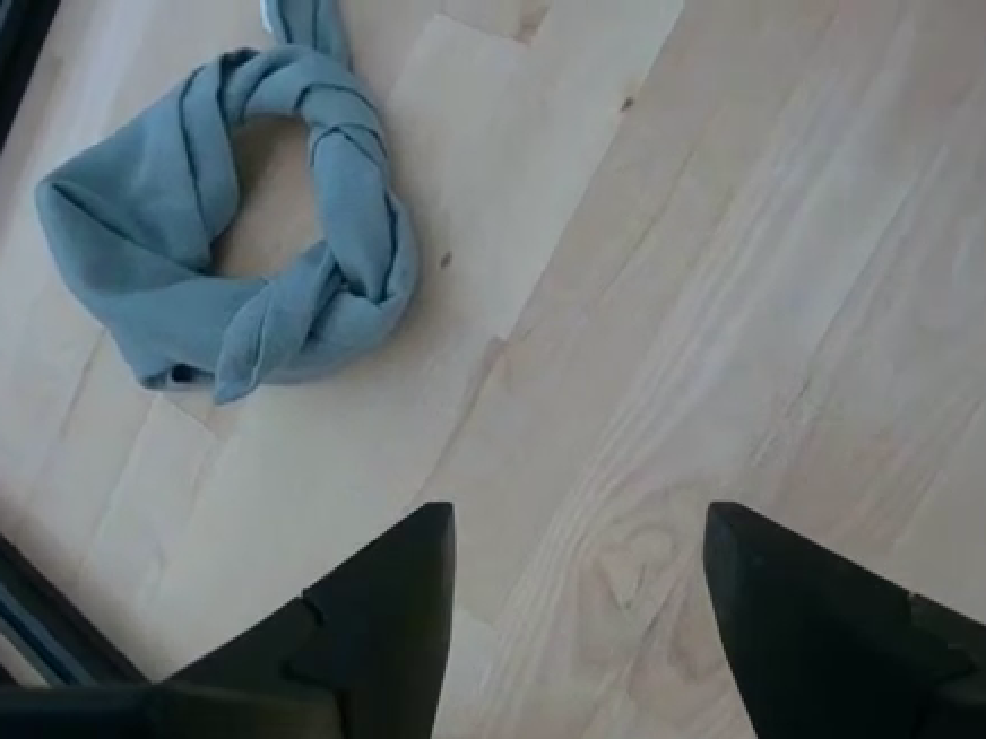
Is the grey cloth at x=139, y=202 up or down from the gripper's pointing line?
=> up
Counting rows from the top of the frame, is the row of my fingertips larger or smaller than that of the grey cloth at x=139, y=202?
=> larger
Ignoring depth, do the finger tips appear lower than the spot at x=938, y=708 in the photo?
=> no
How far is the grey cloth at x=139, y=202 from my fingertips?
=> 27.2cm
